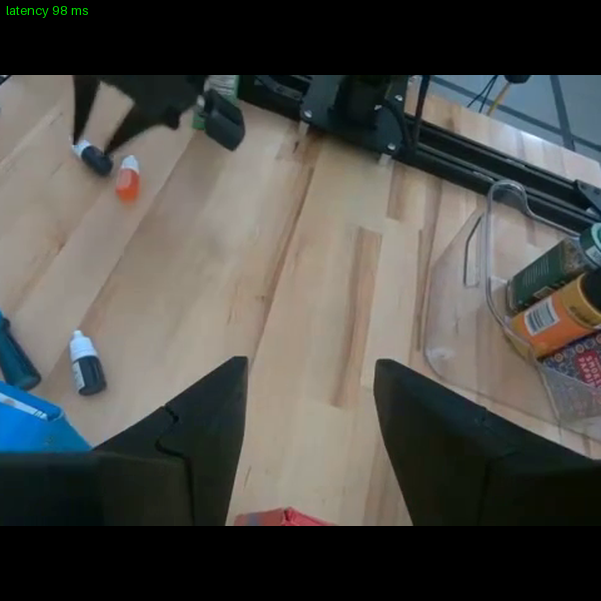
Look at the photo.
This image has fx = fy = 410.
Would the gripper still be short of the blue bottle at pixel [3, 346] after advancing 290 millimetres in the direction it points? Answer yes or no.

No

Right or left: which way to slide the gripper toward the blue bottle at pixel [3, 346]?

Left

